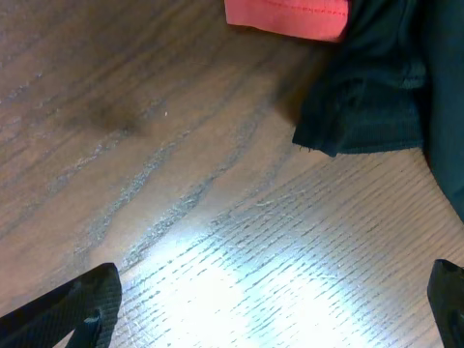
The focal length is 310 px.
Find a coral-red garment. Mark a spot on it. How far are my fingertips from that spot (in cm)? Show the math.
Where the fingertips would meet: pixel (271, 287), depth ≈ 9.5 cm
Coral-red garment: pixel (304, 18), depth ≈ 14.0 cm
Forward = object depth − fingertip depth = 14.0 − 9.5 = 4.5 cm
Right of the fingertips ≈ 1.5 cm
Down from the fingertips ≈ -10.4 cm
Total distance = √(forward² + right² + down²) = √(4.5² + 1.5² + (-10.4)²) = 11.4 cm
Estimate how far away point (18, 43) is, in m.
0.13
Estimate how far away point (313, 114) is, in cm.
14.4
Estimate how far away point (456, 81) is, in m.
0.15
